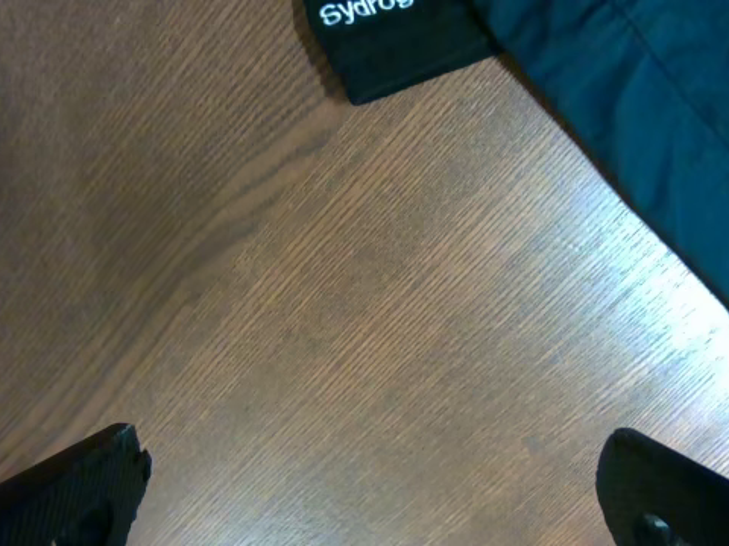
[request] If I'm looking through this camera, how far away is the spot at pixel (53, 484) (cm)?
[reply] 7.0 centimeters
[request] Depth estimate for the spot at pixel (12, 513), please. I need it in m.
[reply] 0.062 meters
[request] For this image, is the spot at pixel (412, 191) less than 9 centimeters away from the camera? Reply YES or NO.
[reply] NO
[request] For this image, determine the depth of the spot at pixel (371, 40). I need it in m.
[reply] 0.202 meters
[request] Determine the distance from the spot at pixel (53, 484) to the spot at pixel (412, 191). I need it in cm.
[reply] 18.1 centimeters
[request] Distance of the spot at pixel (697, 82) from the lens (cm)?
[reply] 21.0 centimeters
